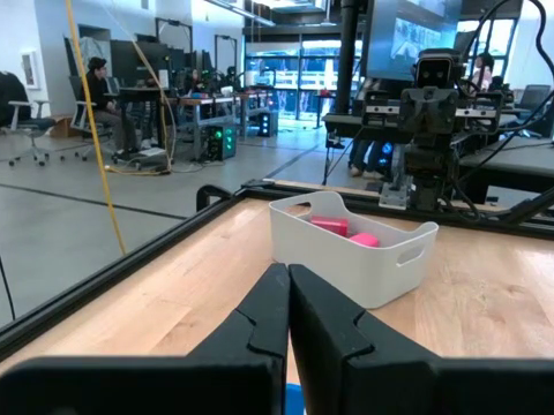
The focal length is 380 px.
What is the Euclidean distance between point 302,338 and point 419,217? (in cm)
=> 70.2
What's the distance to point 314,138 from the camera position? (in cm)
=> 565.2
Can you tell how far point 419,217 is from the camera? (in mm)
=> 734
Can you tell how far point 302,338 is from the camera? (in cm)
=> 8.4
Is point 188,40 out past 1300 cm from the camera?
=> no
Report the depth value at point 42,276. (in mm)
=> 2076
